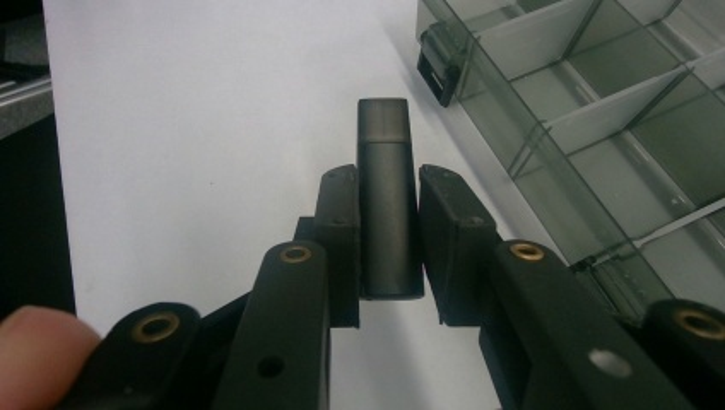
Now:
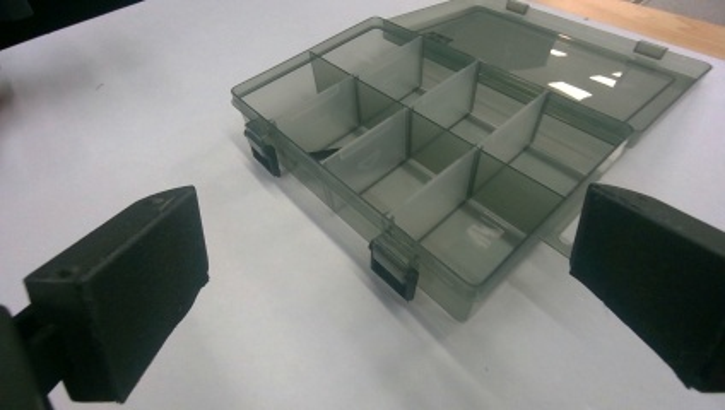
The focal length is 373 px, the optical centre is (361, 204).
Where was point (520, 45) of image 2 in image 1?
out of view
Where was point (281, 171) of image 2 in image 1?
[451, 100]
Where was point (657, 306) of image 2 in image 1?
on the gripper
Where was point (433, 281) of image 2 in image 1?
hidden
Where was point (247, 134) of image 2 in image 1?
[425, 38]
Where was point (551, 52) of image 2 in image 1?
out of view
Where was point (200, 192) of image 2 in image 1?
[342, 97]
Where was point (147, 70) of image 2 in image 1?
out of view
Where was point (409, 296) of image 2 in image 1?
hidden
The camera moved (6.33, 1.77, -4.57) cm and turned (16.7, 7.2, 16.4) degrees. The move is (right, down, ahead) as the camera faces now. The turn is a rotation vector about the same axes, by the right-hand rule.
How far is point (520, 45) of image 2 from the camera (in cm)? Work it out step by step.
Match in image 1: out of view, so can't triangulate
Estimated depth ≈ 31.2 cm
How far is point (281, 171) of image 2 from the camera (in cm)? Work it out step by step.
Match in image 1: (451, 100)
Lens distortion: small
Without the rotation = (451, 100) rotated by (-16.7, -7.2, -16.4) degrees = (384, 198)
Parallax in x = 384 − 281 = 103 px
Pixels from centre = 384 − 361 = 23 px
Depth = (focal length × move right − pixels from centre × move ahead) / parallax = (373 × 6.33 − 23 × (-4.57)) / 103 = (2361.09 − (-105.11)) / 103 = 2466.2 / 103 = 23.9 cm
